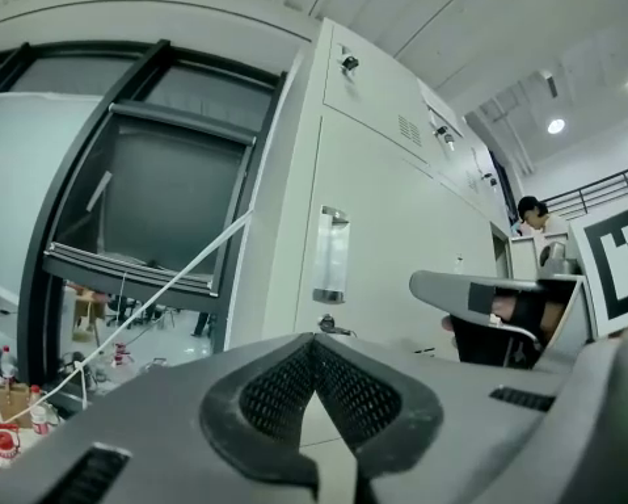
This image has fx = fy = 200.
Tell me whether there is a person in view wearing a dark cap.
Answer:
Yes, on the right.
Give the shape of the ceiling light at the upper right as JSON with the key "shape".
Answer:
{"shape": "round"}
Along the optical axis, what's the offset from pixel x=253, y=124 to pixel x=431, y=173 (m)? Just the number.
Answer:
-0.731
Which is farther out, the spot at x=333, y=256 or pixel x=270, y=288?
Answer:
spot at x=333, y=256
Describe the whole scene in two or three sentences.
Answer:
A black gripper with textured inner pads points toward a tall, pale locker cabinet in an indoor room. To the left is a dark-framed window or partition with a shade, with bottles and other clutter below it. On the right, a person in a dark cap is visible near a railing, beside part of a black-and-white marker.
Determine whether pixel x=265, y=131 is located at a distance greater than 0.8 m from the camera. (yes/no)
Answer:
yes
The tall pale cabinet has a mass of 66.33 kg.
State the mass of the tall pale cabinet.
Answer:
66.33 kg
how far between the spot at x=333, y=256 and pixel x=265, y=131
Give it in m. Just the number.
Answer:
1.049
